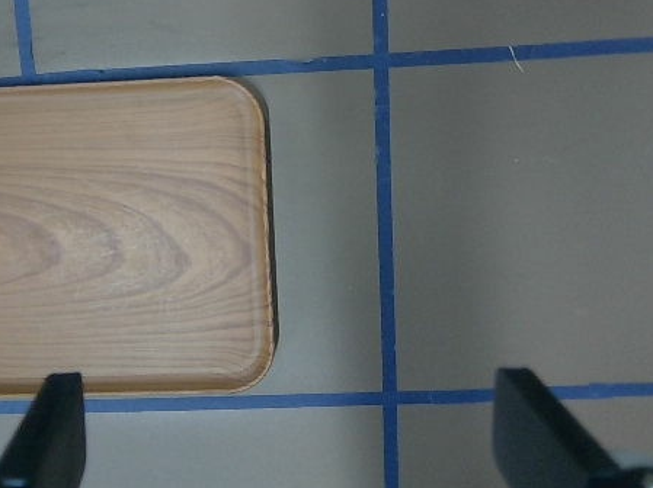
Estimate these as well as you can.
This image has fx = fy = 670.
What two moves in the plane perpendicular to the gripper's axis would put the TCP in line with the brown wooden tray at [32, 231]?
0.157 m to the left, 0.040 m down.
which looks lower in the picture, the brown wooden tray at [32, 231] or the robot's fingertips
The robot's fingertips.
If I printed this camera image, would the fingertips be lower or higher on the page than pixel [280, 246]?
Lower.
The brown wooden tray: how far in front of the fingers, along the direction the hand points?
0.318 m.
